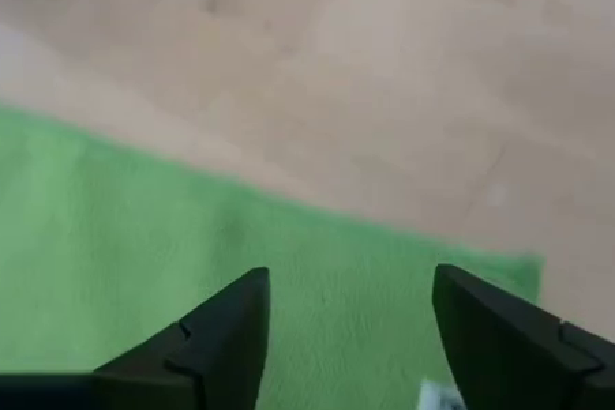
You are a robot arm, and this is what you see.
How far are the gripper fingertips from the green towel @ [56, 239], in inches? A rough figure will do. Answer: 5 in
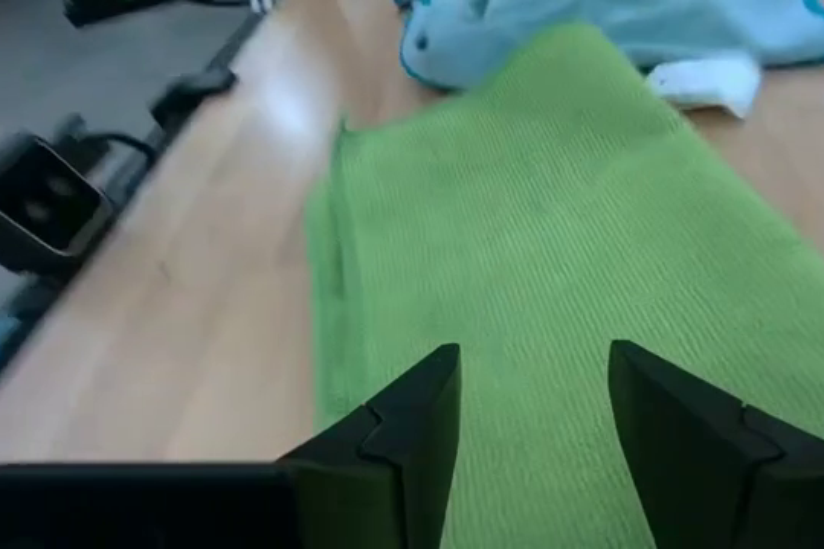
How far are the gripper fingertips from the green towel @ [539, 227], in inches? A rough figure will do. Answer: 3 in
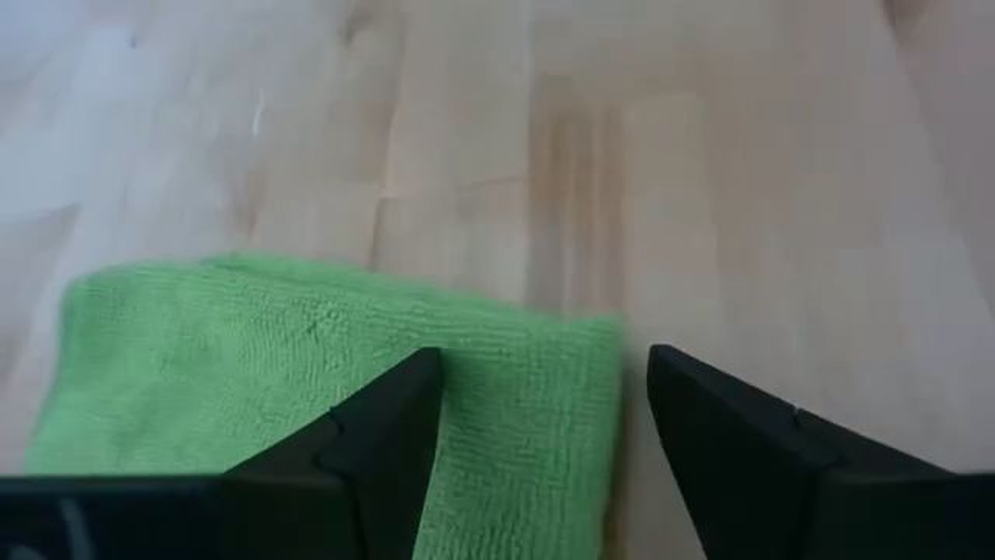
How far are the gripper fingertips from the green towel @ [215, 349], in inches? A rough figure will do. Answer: 4 in
